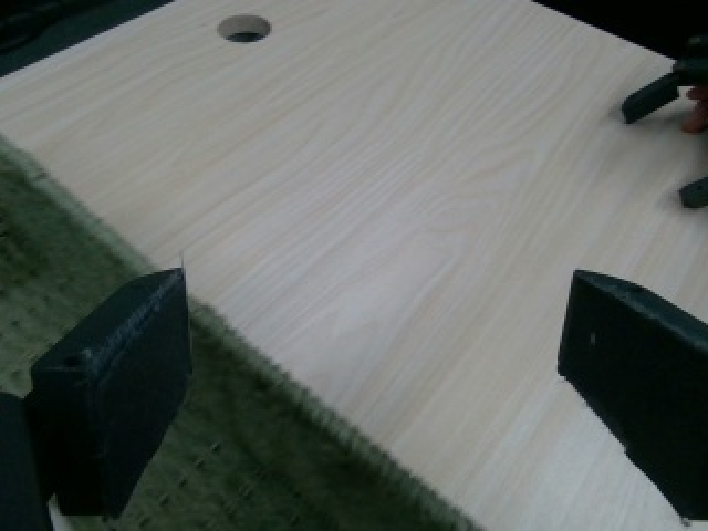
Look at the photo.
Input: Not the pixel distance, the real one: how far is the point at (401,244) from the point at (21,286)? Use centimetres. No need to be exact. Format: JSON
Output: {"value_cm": 23}
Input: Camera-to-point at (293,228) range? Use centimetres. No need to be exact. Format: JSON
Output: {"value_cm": 31}
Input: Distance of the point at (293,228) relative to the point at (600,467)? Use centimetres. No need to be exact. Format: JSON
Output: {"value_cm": 22}
